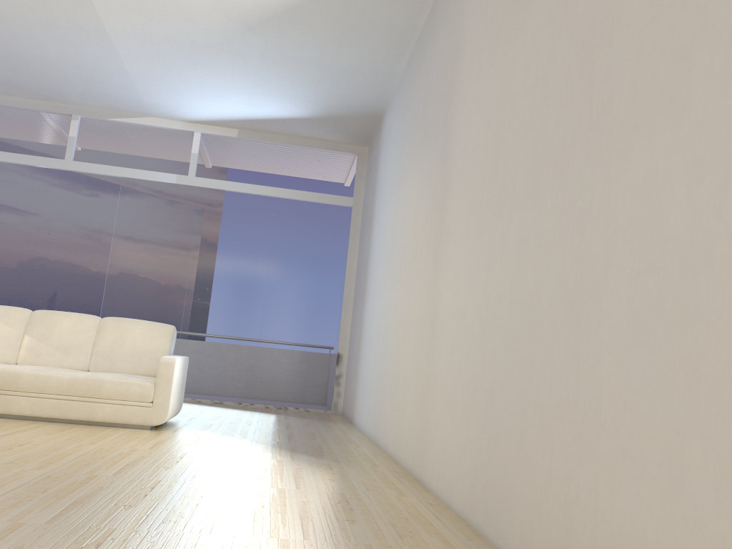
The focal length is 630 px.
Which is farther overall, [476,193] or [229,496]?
[476,193]

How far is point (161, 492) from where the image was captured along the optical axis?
9.24 ft

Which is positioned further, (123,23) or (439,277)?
(123,23)

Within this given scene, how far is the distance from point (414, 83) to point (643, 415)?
14.6ft

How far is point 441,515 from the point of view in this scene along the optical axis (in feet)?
9.48

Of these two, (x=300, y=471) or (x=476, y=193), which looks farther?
(x=300, y=471)

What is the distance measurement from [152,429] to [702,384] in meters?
4.38

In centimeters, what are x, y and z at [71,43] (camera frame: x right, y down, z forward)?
(-300, -234, 644)

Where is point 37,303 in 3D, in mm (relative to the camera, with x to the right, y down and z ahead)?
(-6439, 568, 12427)

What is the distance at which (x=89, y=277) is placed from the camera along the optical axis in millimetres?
13199

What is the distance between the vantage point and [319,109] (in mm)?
7504

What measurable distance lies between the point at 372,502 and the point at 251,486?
607 millimetres

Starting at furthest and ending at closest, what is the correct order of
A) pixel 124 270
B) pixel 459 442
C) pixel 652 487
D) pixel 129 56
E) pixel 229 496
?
pixel 124 270 > pixel 129 56 > pixel 459 442 > pixel 229 496 > pixel 652 487

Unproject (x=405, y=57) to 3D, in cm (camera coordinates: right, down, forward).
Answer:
(38, -207, 605)

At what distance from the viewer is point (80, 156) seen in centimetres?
1355

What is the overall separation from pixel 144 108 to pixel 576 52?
22.7 feet

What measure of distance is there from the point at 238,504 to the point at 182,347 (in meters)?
5.55

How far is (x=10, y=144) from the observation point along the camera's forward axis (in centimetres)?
1253

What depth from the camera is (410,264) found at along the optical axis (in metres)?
4.75

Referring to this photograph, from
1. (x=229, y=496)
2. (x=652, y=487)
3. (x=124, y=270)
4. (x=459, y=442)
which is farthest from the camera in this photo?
(x=124, y=270)

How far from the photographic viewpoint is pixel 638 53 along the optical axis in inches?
70.8

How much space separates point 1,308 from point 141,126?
12.3ft

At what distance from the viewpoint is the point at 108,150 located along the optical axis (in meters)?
9.63
